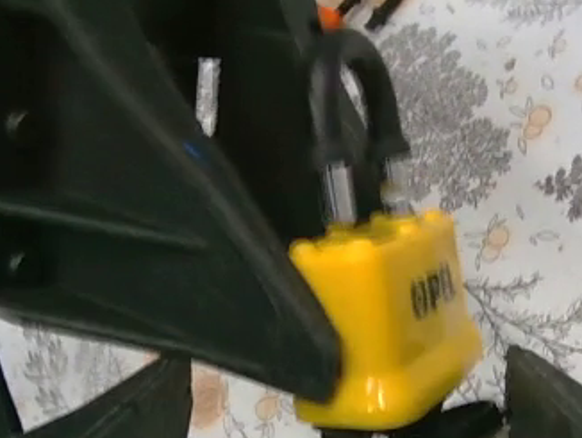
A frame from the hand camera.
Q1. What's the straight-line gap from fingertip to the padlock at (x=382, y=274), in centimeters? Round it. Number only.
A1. 3

